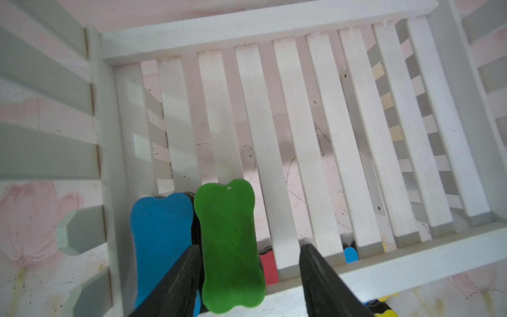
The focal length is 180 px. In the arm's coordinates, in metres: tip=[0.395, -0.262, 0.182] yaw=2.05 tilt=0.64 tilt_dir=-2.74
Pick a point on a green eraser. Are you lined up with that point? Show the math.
Green eraser: pixel (235, 283)
Spot straight below the gripper: (249, 246)
Error right in the picture ≈ -0.008 m
Error up in the picture ≈ -0.020 m
Picture right, in the arm's axes = (cos(yaw), sin(yaw)) = (cos(2.05), sin(2.05)) = (-0.461, 0.887)
Picture up, in the arm's axes = (-sin(yaw), cos(yaw)) = (-0.887, -0.461)
Move = error right · picture right + error up · picture up = -0.008 · (-0.461, 0.887) + (-0.020) · (-0.887, -0.461) = (0.021, 0.002) m
New position = tip + move = (0.395, -0.262) + (0.021, 0.002) = (0.416, -0.260) m
Length of the move = √(0.021² + 0.002²) = 0.021 m
Lined up (within 0.02 m)? 0.021 ≥ 0.02, so no
